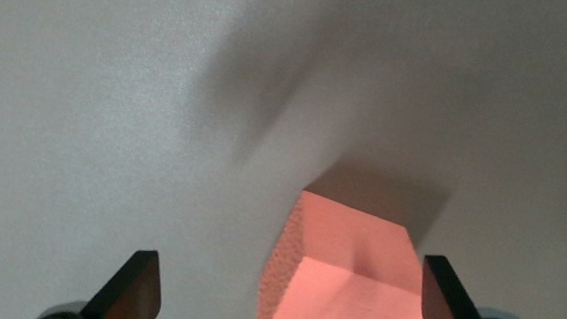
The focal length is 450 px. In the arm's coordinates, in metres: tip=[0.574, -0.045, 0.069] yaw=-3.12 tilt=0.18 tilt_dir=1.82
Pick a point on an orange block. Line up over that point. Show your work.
Orange block: pixel (340, 283)
Going straight down, the gripper lands at: (293, 189)
Gap right in the image ≈ 0.020 m
Gap up in the image ≈ -0.017 m
Image right, in the arm's axes = (cos(yaw), sin(yaw)) = (cos(-3.12), sin(-3.12)) = (-1.000, -0.022)
Image up, in the arm's axes = (-sin(yaw), cos(yaw)) = (0.022, -1.000)
Move = gap right * image right + gap up * image up = 0.020 * (-1.000, -0.022) + (-0.017) * (0.022, -1.000) = (-0.020, 0.017) m
Goal = tip + move = (0.574, -0.045) + (-0.020, 0.017) = (0.554, -0.028) m
Distance to move = sqrt((-0.020)^2 + 0.017^2) = 0.026 m
Lined up already (within 0.02 m)? 0.026 >= 0.02, so no
